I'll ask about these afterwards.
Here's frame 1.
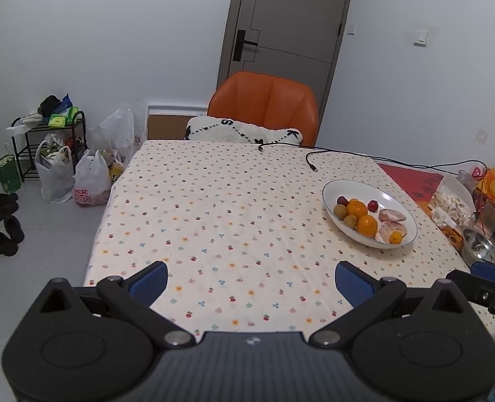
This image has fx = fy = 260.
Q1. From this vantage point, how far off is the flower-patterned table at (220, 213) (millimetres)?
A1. 434

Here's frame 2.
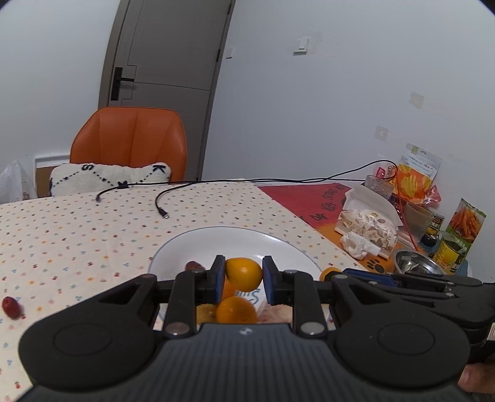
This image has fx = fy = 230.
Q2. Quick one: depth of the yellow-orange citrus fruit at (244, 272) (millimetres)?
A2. 141

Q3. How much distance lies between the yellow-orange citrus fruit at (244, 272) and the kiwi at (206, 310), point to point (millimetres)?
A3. 97

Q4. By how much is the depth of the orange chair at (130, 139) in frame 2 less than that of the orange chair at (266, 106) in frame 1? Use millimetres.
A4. 291

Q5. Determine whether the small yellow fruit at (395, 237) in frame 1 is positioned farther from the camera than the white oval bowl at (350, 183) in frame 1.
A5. no

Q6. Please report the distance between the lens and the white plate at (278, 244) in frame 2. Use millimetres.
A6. 330

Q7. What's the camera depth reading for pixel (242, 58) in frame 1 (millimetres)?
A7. 1634

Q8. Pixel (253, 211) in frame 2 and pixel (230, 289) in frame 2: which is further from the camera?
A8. pixel (253, 211) in frame 2

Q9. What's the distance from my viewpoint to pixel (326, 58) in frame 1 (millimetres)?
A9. 1723

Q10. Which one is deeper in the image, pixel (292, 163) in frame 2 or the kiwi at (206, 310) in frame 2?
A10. pixel (292, 163) in frame 2

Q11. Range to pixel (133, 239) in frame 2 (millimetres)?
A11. 326

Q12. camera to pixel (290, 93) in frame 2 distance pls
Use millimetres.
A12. 1101

